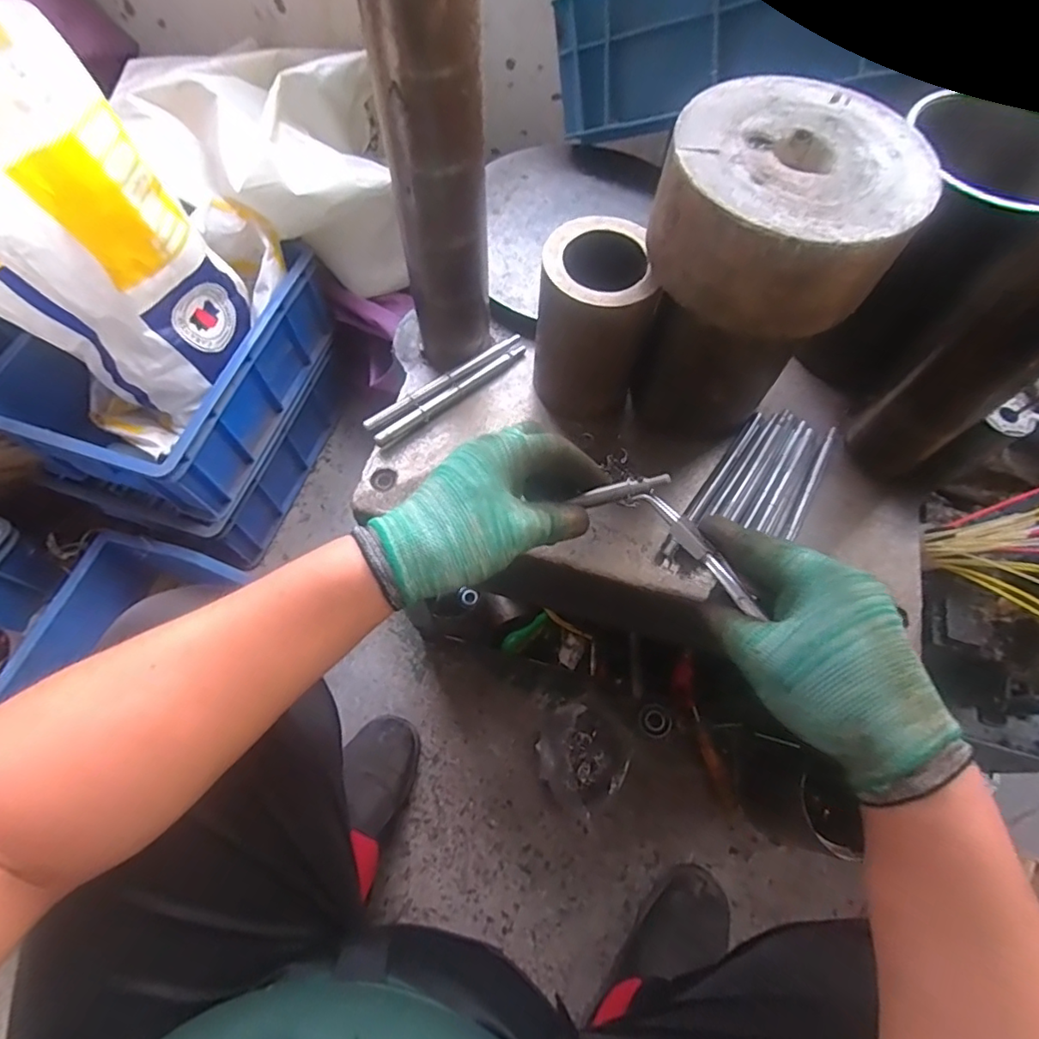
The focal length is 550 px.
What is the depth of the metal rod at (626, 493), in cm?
35.0
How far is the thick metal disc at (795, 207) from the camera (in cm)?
33.8
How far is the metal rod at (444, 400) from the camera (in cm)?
48.9
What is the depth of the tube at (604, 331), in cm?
44.6
